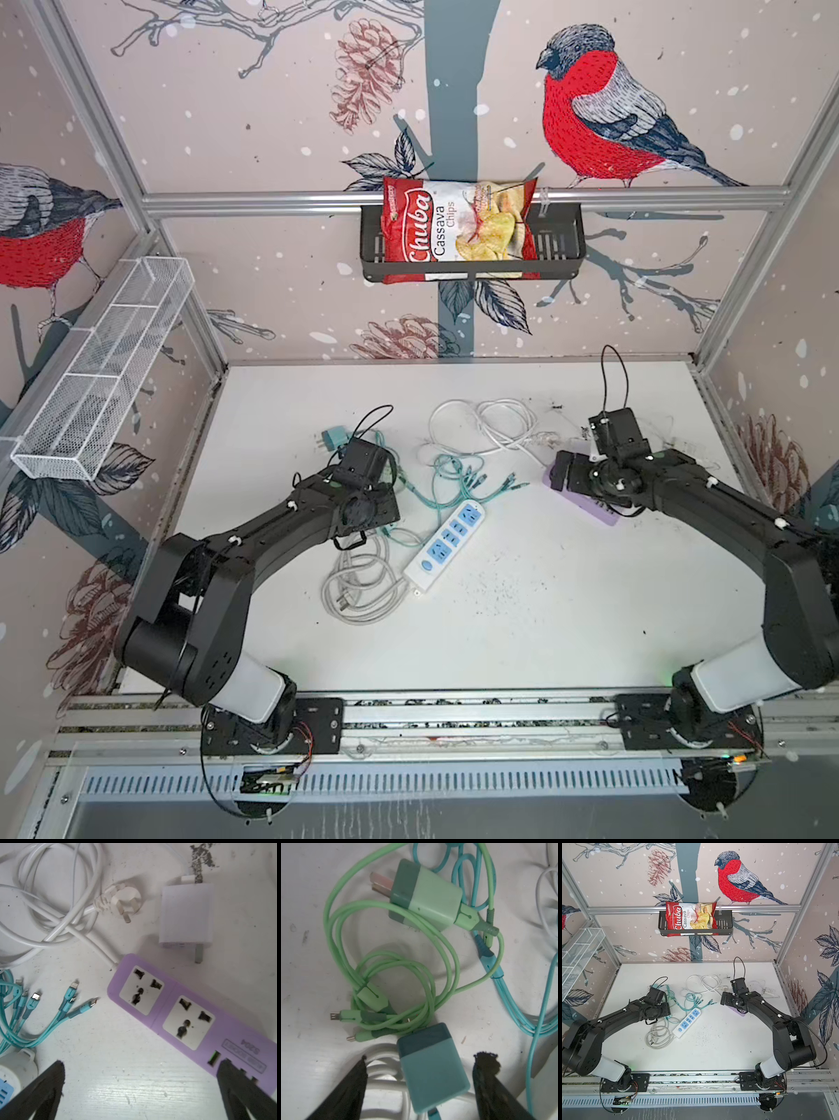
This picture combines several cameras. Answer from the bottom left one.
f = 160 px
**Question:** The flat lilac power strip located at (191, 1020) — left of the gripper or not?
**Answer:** no

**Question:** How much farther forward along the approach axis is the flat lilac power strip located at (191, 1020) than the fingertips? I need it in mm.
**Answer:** Around 43 millimeters forward.

